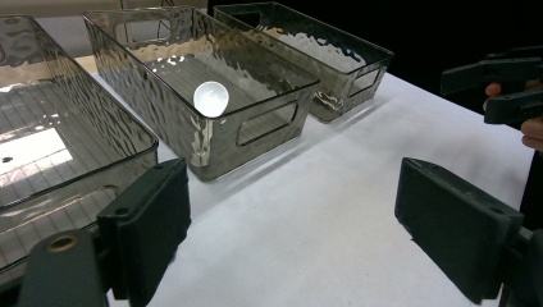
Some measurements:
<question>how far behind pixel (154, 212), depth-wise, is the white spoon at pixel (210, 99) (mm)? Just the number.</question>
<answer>281</answer>
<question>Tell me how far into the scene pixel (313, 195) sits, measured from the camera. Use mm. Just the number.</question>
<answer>281</answer>
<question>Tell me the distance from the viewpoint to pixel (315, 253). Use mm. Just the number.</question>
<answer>232</answer>
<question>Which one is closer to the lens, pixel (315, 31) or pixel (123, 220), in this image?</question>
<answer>pixel (123, 220)</answer>
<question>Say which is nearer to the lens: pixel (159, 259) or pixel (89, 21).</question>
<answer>pixel (159, 259)</answer>
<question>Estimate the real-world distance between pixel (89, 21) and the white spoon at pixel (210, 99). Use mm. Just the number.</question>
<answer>167</answer>
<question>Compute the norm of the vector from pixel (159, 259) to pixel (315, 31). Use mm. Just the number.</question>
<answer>517</answer>
